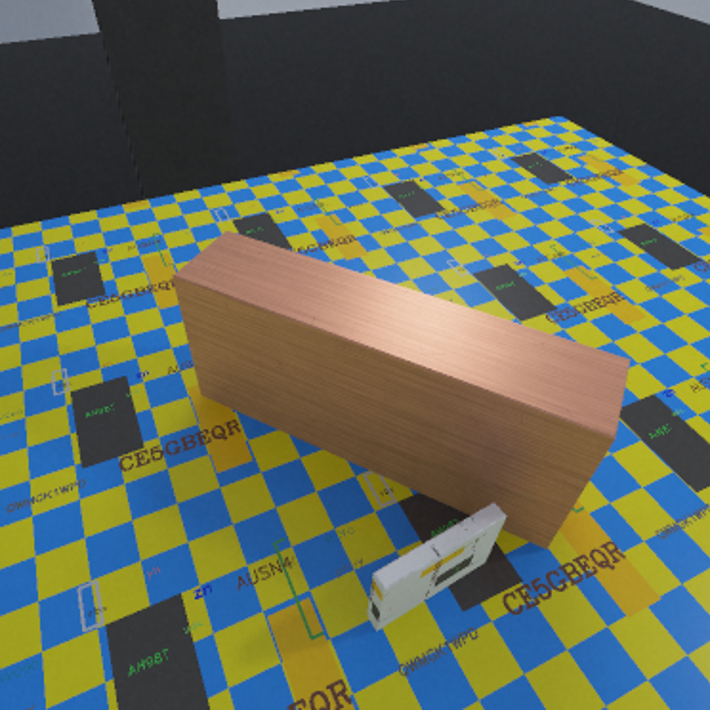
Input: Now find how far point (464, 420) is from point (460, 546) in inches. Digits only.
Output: 2.3
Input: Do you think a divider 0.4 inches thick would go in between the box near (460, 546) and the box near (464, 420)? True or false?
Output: true
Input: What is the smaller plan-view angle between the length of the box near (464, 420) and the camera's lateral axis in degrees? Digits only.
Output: 26
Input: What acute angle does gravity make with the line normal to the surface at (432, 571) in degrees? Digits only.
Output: 89
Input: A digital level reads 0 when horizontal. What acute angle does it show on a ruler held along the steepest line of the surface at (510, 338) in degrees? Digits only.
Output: 0
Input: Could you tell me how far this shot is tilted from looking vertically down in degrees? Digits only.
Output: 44
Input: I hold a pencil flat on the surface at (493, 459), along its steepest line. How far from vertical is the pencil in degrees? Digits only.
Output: 0
